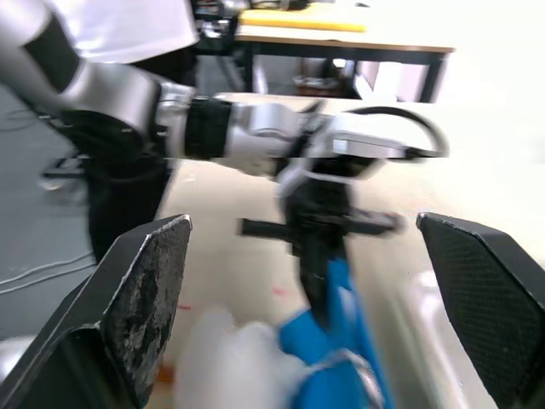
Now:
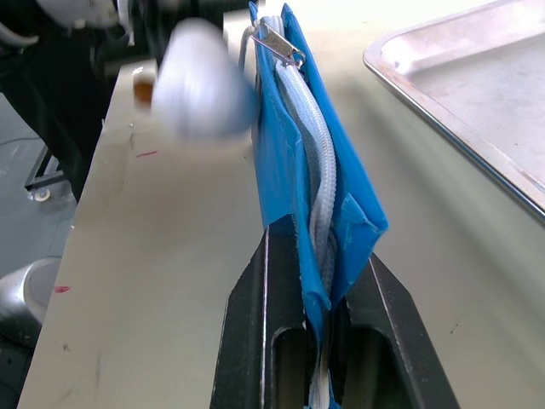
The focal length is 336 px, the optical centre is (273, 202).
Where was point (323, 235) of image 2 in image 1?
moved
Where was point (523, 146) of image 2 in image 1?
out of view
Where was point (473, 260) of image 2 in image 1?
out of view
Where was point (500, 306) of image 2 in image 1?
out of view
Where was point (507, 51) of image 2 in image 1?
hidden
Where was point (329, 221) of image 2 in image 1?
moved
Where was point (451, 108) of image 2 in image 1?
[469, 381]
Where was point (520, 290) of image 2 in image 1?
out of view
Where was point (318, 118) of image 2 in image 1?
moved
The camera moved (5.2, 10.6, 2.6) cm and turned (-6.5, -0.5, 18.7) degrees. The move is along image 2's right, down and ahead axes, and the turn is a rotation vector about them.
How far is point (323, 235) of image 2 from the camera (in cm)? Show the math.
Match in image 1: it moved, so can't triangulate
Estimated depth ≈ 7.0 cm
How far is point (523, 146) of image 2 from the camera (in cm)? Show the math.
Match in image 1: out of view, so can't triangulate
Estimated depth ≈ 17.3 cm
